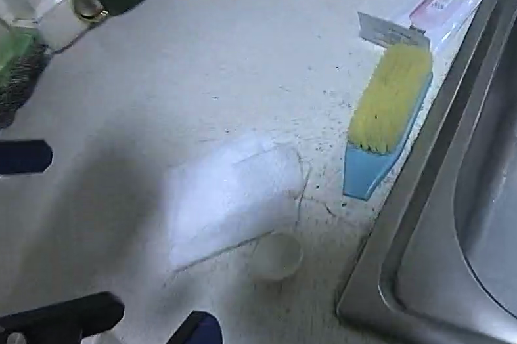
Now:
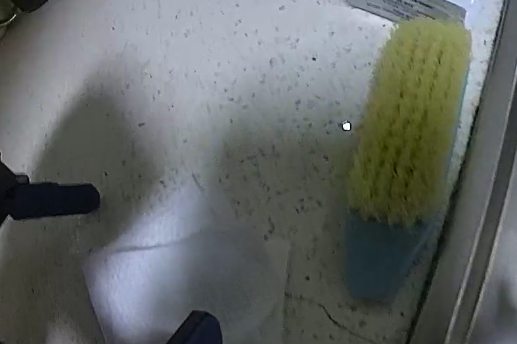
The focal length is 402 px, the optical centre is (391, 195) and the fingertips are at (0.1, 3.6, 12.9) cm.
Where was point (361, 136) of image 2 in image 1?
[360, 103]
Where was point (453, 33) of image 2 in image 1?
[420, 53]
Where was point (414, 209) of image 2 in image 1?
[386, 140]
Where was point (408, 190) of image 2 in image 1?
[383, 130]
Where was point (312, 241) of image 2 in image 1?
[323, 166]
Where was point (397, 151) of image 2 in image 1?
[378, 111]
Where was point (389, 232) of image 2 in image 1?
[371, 155]
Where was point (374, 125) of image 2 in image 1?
[366, 98]
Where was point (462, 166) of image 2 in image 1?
[420, 130]
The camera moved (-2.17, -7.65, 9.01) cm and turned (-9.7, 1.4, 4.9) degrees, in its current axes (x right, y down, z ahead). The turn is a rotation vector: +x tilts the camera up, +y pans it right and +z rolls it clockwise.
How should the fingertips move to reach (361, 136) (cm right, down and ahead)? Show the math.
Match in image 1: (360, 103)
Lens distortion: small
Corrected for the turn = (360, 103) rotated by (9.7, -1.4, -4.9) degrees = (337, 31)
Shift in y = 31 - 136 = -105 px
Pixels from centre = 31 - 195 = -164 px
Depth = (focal length × move down - pixels from centre × move ahead) / shift = (402 × (-7.65) - (-164) × 9.01) / (-105) = (-3075.3 - (-1477.64)) / (-105) = -1597.66 / (-105) = 15.2 cm
Right of the camera = (x - centre x) × depth / focal length = (361 - 391) × 15.2 / 402 = -1.1 cm
Down from the camera = (y - centre y) × depth / focal length = (136 - 195) × 15.2 / 402 = -2.2 cm
Offset = (right, down, depth) - fingertips = (-1.1, -2.2, 15.2) - (0.1, 3.6, 12.9) = (-1.2, -5.8, 2.3) cm
Would closing now pinch that exact spot? no
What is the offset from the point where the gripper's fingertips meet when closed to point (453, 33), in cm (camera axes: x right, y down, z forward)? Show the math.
Match in image 1: (420, 53)
Lens distortion: large, but it has little effect on this depth
Corrected for the turn = (420, 53) rotated by (9.7, -1.4, -4.9) degrees = (396, -31)
Shift in y = -31 - 33 = -64 px
Pixels from centre = -31 - 195 = -226 px
Depth = (focal length × move down - pixels from centre × move ahead) / shift = (402 × (-7.65) - (-226) × 9.01) / (-64) = (-3075.3 - (-2036.26)) / (-64) = -1039.04 / (-64) = 16.2 cm
Right of the camera ≈ 2.7 cm
Down from the camera ≈ -7.0 cm
Offset = (right, down, depth) - fingertips = (2.7, -7.0, 16.2) - (0.1, 3.6, 12.9) = (2.6, -10.6, 3.3) cm
Would closing now pinch that exact spot? no
